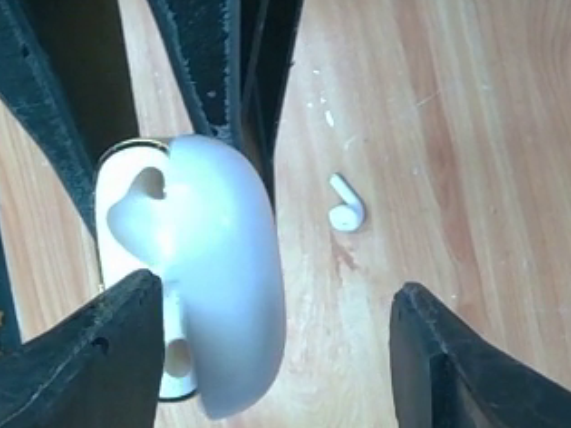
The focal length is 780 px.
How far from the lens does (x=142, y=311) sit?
13.1 centimetres

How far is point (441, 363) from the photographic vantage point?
0.10m

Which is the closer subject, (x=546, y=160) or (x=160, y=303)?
(x=160, y=303)

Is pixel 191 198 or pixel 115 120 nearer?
pixel 191 198

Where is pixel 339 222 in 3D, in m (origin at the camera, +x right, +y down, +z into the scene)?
(0.030, 0.004, 0.418)

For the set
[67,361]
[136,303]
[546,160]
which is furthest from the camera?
[546,160]

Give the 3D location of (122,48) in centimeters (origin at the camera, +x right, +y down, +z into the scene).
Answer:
(-4.0, -4.1, 19.2)

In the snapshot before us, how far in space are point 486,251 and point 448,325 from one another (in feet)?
0.99

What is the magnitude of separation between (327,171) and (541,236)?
11.8cm

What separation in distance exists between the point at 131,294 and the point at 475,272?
30.2 cm

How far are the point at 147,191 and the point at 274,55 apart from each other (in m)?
0.05

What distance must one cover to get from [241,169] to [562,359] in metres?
0.31

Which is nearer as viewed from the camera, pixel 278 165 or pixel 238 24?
pixel 238 24

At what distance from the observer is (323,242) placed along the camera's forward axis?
427 millimetres

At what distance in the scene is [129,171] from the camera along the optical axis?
0.497 feet

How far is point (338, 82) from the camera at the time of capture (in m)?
0.42

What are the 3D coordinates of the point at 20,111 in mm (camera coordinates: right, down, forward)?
(-52, -20, 153)

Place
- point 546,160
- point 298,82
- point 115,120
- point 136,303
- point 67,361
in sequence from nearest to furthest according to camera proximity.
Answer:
point 67,361
point 136,303
point 115,120
point 546,160
point 298,82

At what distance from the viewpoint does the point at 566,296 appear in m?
0.40

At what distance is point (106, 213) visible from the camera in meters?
0.15

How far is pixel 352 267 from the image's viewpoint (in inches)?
16.70

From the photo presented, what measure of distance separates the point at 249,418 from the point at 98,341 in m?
0.35

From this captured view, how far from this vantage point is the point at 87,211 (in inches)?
6.49
